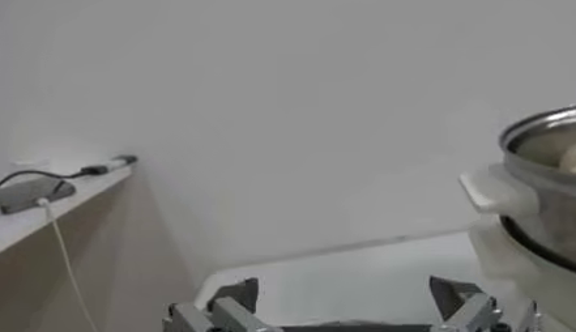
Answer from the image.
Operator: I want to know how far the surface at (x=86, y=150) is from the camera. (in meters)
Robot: Somewhere near 0.747 metres.
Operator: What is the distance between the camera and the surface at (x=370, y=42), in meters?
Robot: The camera is 0.645 metres from the surface at (x=370, y=42).
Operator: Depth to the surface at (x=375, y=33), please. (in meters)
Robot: Depth: 0.641 metres.
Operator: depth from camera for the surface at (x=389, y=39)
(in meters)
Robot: Roughly 0.640 metres from the viewpoint.
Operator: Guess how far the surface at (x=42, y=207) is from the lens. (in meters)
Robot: About 0.540 metres.
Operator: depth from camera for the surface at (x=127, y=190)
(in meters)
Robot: Close to 0.756 metres.
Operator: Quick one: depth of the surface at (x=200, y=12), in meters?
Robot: I'd estimate 0.669 metres.
